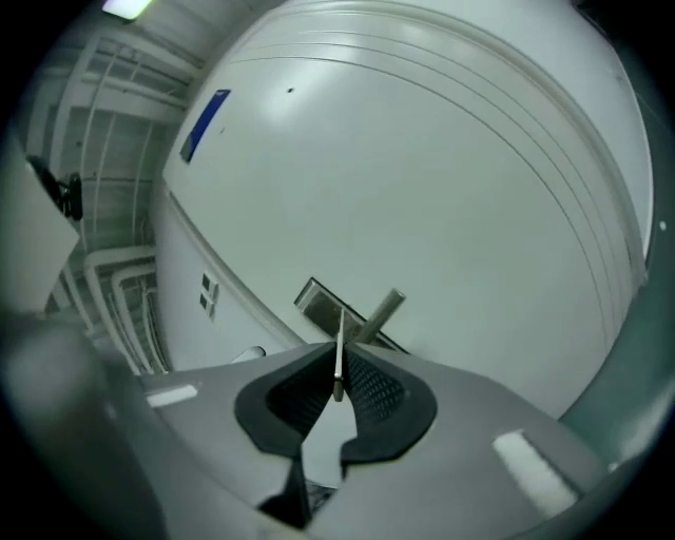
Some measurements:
In the actual world, the surface at (x=271, y=175) is how far from the lock plate at (x=315, y=302)? Measure in cm. Roughly is fine.
27 centimetres.
distance camera the lock plate at (x=315, y=302)
Measure in cm. Roughly is fine.
29 centimetres.
Which of the surface at (x=209, y=256) and the surface at (x=374, y=155) is the camera farther from?
The surface at (x=209, y=256).
what depth is the surface at (x=404, y=292) at
Measure in cm. Roughly is fine.
25 centimetres.
Tell me the distance from the viewpoint to the surface at (x=434, y=244). Measure in cm. Roughly is fine.
23 centimetres.
